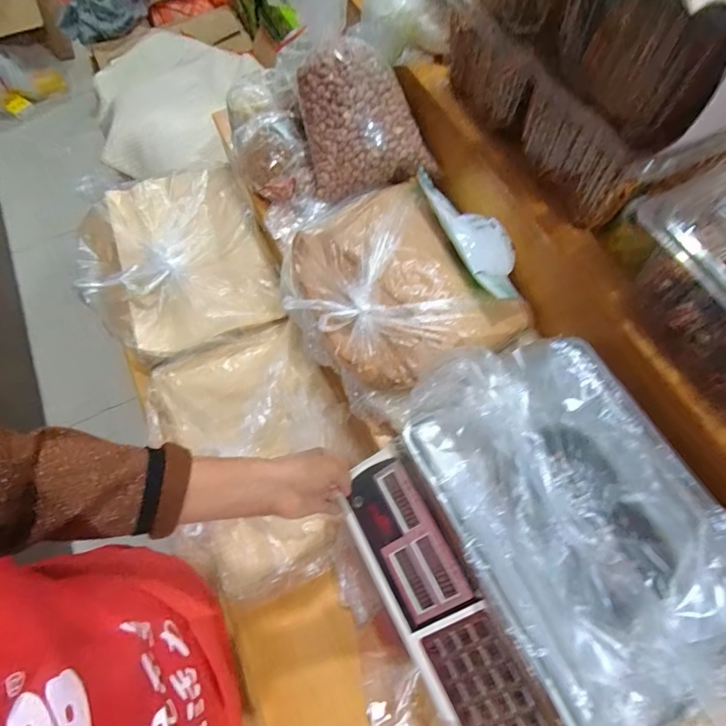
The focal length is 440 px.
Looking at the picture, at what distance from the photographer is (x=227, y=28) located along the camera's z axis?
1.60m

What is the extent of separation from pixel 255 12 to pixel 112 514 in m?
1.75

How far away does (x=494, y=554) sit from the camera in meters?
0.42

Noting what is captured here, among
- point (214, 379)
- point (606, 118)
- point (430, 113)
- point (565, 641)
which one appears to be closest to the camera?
point (565, 641)

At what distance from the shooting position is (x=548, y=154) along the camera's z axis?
54.4 centimetres

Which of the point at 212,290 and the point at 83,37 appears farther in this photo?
the point at 83,37

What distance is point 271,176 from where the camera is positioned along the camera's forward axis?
738 millimetres

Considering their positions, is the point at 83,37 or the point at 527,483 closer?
the point at 527,483

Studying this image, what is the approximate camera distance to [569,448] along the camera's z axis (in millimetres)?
466

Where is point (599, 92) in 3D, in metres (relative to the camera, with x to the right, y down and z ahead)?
(0.248, -0.283, 0.459)

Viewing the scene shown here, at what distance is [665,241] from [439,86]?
0.44 meters

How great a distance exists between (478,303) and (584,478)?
24.4 centimetres

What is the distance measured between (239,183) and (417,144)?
33.1 centimetres

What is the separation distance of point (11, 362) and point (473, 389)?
148.5 cm

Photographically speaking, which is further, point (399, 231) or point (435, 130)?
point (435, 130)

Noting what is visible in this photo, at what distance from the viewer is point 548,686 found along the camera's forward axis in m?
0.38

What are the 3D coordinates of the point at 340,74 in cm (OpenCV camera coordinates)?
(-3.1, -41.0, 62.2)

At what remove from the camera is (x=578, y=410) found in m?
0.47

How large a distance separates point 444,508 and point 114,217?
812 millimetres

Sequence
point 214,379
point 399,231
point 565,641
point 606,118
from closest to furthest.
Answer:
point 565,641, point 606,118, point 399,231, point 214,379

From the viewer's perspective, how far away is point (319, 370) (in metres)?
0.73

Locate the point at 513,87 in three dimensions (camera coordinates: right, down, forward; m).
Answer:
(0.192, -0.350, 0.555)

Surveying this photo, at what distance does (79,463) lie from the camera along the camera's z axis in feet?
1.14
